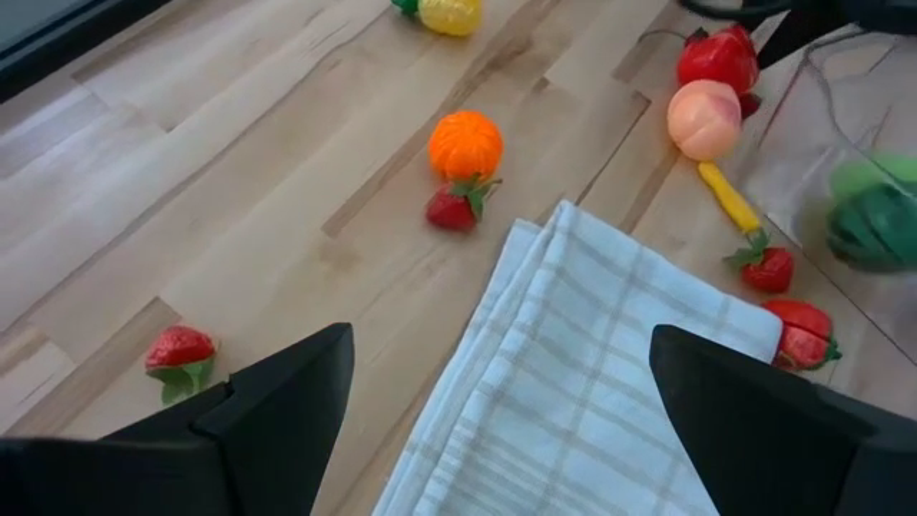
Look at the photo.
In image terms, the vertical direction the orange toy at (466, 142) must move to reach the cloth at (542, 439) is down.
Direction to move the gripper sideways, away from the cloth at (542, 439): left.
